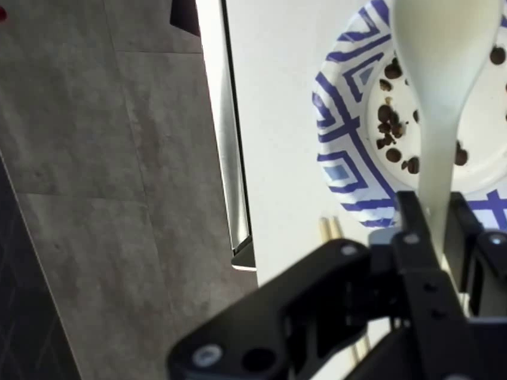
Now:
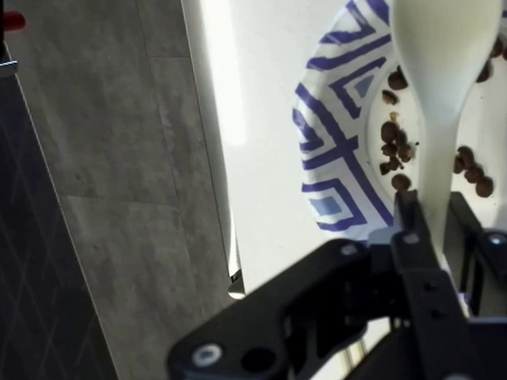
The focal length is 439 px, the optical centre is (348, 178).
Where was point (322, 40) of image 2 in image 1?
[339, 38]
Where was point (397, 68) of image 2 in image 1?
[393, 61]
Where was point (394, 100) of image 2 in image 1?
[389, 87]
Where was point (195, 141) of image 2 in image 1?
[163, 136]
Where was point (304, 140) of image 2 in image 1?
[321, 118]
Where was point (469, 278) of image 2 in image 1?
on the gripper
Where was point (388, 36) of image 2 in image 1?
[388, 35]
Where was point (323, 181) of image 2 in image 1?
[334, 152]
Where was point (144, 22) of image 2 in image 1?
[110, 16]
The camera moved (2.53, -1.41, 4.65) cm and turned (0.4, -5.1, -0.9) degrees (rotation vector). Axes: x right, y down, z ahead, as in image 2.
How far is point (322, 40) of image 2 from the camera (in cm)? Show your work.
In image 1: (339, 38)
Lens distortion: small
Without the rotation = (339, 38) rotated by (-0.4, 5.1, 0.9) degrees = (380, 41)
Disparity in x = 380 - 322 = 58 px
Pixels from centre = 380 - 348 = 32 px
Depth = (focal length × move right - pixels from centre × move ahead) / disparity = (439 × 2.53 - 32 × 4.65) / 58 = (1110.67 - 148.8) / 58 = 961.87 / 58 = 16.6 cm
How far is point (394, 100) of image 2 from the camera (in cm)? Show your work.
In image 1: (389, 87)
Lens distortion: small
Without the rotation = (389, 87) rotated by (-0.4, 5.1, 0.9) degrees = (430, 90)
Disparity in x = 430 - 394 = 36 px
Pixels from centre = 430 - 348 = 82 px
Depth = (focal length × move right - pixels from centre × move ahead) / disparity = (439 × 2.53 - 82 × 4.65) / 36 = (1110.67 - 381.3) / 36 = 729.37 / 36 = 20.3 cm
